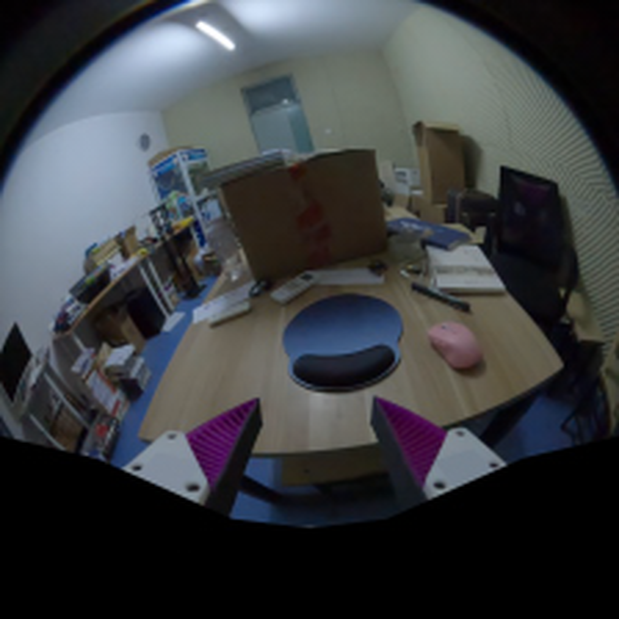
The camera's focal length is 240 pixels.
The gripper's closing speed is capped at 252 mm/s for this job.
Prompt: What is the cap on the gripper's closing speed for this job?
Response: The closing speed is capped at 252 mm/s.

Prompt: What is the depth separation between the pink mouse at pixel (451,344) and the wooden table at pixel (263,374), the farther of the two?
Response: 9.0 cm

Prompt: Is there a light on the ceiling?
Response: Yes, there is.

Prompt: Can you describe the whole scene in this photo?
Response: A gripper with purple-lined jaws faces a desk in a cluttered room. On the desk are a mouse pad with a dark wrist rest, a pink mouse, a pen-like item, some papers and an upright piece of cardboard. Shelves and more cluttered furniture line the left side, and a dark chair stands on the right.

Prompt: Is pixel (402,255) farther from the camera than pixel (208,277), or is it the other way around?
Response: Pixel (208,277)

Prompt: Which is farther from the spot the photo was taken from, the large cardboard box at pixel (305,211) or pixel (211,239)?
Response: Pixel (211,239)

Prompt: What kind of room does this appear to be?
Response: A cluttered office or workroom

